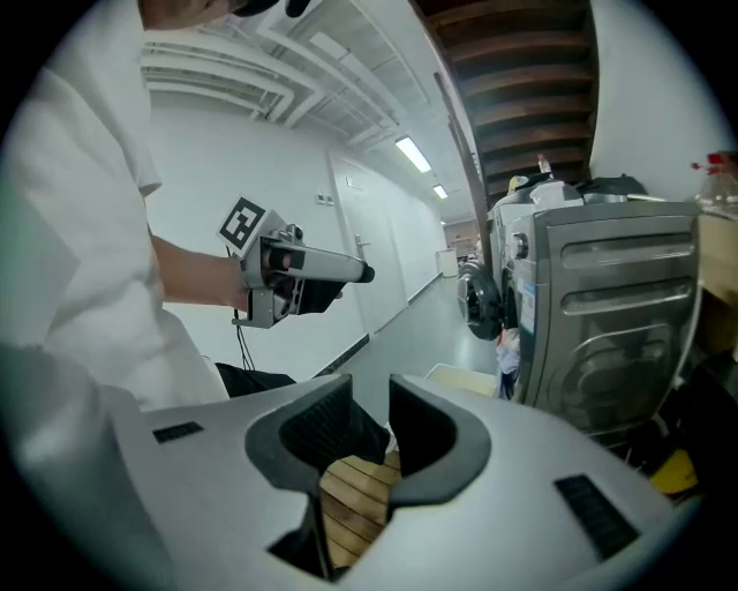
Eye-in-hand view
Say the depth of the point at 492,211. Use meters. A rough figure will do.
1.0
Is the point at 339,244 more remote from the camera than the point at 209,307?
yes
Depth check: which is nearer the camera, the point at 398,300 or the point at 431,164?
point at 398,300
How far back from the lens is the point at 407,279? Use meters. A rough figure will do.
2.8
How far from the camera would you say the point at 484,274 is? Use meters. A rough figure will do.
0.8
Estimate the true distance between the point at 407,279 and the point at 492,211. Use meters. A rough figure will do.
1.8
